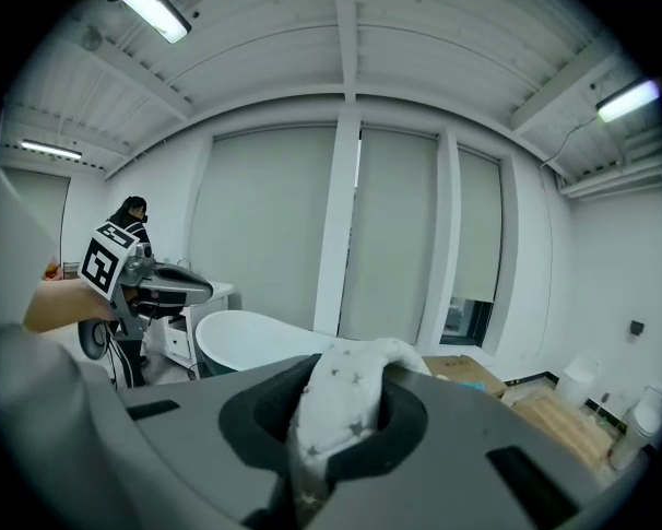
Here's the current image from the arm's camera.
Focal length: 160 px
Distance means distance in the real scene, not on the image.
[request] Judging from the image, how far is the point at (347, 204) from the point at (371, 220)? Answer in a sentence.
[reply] distance from the point at (347, 204) to the point at (371, 220) is roughly 0.9 feet
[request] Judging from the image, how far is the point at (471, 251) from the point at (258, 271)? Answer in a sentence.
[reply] distance from the point at (471, 251) to the point at (258, 271) is roughly 6.7 feet
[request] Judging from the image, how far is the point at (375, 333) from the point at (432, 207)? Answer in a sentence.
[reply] distance from the point at (375, 333) to the point at (432, 207) is roughly 4.2 feet
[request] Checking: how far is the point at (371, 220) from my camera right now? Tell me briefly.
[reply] The depth of the point at (371, 220) is 4.5 feet.
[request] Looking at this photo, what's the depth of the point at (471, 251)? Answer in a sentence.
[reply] From where the picture was taken, the point at (471, 251) is about 4.3 feet away.
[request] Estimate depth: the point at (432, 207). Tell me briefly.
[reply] The point at (432, 207) is at a depth of 4.3 feet.
